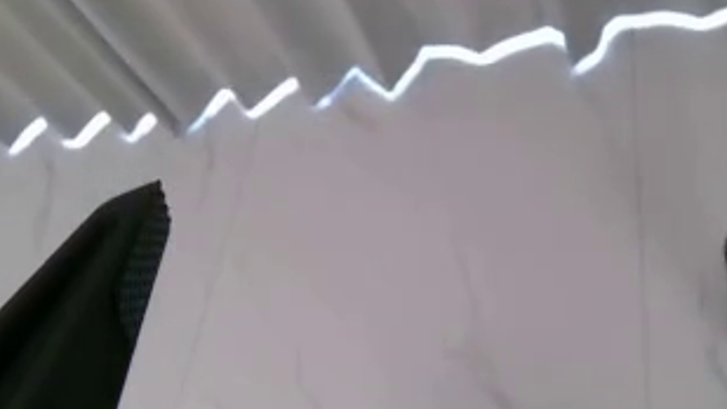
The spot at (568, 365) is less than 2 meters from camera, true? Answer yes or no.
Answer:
Yes.
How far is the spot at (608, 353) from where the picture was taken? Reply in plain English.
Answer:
The depth of the spot at (608, 353) is 1.13 meters.
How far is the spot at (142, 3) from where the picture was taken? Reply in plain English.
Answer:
The distance between the lens and the spot at (142, 3) is 1.52 meters.
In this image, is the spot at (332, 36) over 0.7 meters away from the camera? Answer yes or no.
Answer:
Yes.
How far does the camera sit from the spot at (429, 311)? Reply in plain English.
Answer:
The distance between the lens and the spot at (429, 311) is 1.29 meters.
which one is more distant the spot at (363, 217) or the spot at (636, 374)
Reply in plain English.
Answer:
Of the spot at (363, 217) and the spot at (636, 374), the one farther from the camera is the spot at (363, 217).
